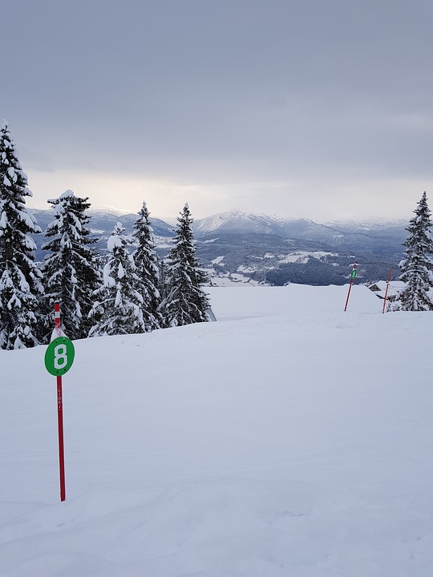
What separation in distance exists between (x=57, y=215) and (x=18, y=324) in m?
6.71

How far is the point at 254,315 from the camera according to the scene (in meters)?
30.7

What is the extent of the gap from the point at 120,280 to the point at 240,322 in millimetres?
9147

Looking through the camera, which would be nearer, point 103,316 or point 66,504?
point 66,504

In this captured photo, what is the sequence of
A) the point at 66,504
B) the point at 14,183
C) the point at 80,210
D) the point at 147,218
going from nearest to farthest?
the point at 66,504
the point at 14,183
the point at 80,210
the point at 147,218

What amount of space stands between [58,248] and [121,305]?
5.25 m

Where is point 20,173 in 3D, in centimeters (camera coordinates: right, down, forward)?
(-1062, -623, 1673)

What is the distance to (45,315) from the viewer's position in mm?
19234

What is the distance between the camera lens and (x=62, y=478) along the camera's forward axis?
3805mm

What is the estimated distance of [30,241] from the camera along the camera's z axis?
16.9 m

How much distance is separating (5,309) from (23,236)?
161 inches

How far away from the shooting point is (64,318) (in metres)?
19.3

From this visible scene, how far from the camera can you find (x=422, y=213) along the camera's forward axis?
1054 inches

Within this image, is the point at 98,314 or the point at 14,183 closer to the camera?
the point at 14,183

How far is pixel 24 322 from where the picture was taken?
16.5m

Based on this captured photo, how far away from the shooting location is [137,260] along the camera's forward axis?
2411 cm

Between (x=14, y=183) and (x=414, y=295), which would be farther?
(x=414, y=295)

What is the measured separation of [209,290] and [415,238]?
25787 mm

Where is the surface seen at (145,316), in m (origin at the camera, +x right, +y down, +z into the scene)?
(-5.23, 2.10, 22.77)

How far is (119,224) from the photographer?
18422mm

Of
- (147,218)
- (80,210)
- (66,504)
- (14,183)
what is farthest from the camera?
(147,218)

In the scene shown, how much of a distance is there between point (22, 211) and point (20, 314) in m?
5.59

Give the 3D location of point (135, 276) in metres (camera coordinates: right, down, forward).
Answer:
(-5.25, -0.81, 20.12)
